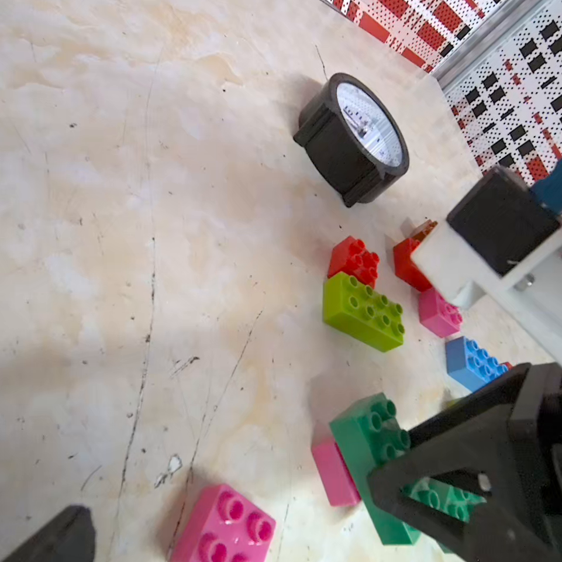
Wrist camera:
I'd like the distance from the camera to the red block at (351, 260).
Somewhere near 29.0 cm.

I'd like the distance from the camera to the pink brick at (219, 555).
Somewhere near 15.5 cm.

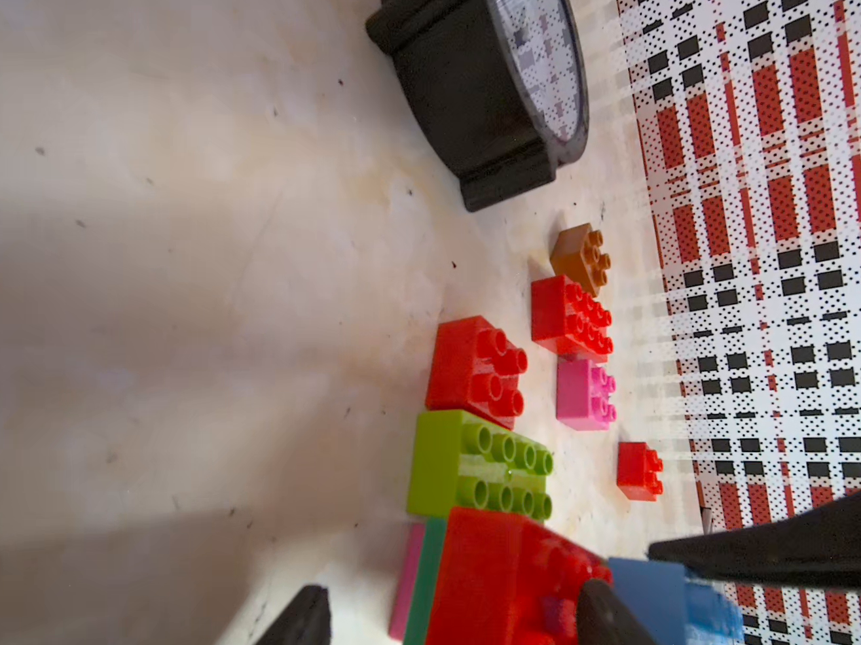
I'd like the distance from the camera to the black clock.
Somewhere near 14.8 cm.

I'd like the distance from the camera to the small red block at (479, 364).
Somewhere near 15.6 cm.

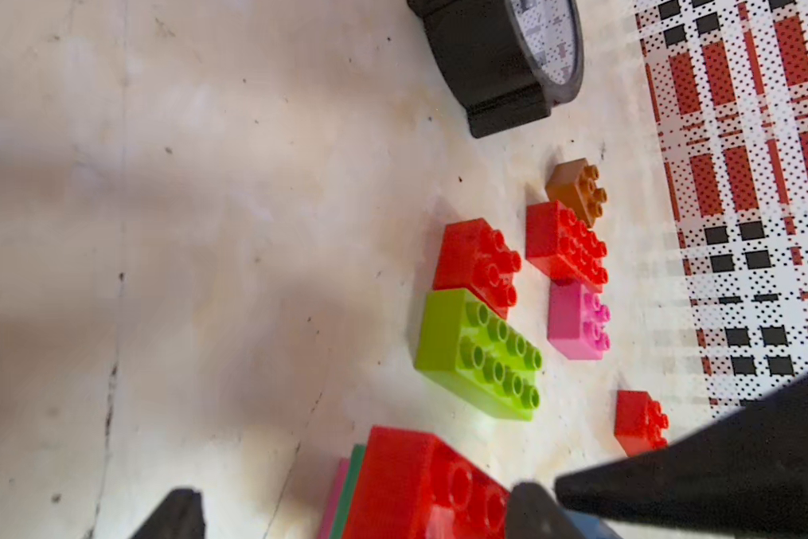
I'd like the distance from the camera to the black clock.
Somewhere near 24.0 cm.

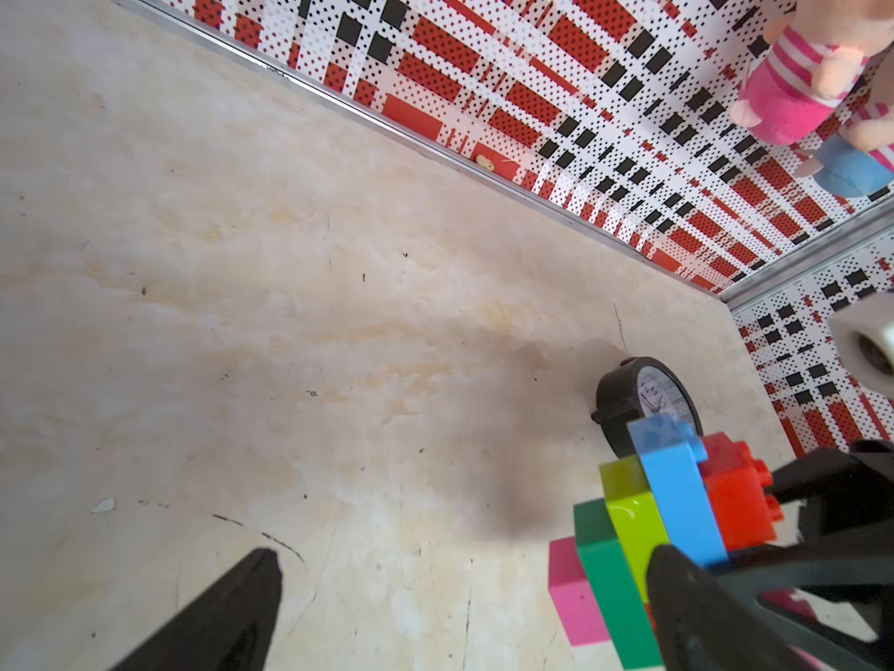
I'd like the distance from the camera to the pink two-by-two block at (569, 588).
Somewhere near 18.4 cm.

